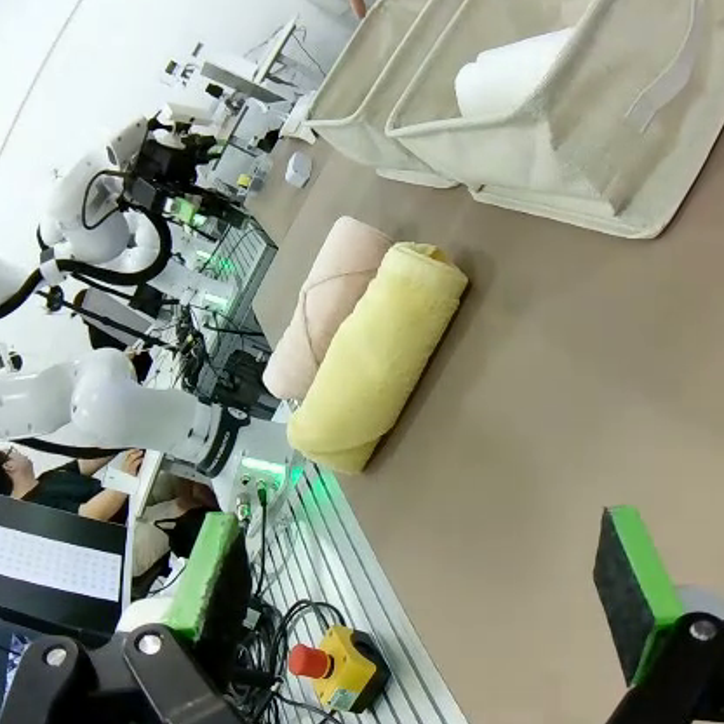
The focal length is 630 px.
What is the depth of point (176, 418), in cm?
97.1
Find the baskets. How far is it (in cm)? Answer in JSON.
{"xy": [608, 91], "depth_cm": 34.2}
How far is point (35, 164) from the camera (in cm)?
392.7
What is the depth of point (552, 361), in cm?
44.2
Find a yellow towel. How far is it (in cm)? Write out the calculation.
Pixel: (373, 362)
Edge pixels: (319, 464), (437, 247)
Span in pixels = √((437 - 319)² + (464 - 247)²) = 247 px
Physical span ≈ 22.7 cm
Depth = focal length · physical span / span in pixels = 630 · 22.7 / 247 = 57.9 cm
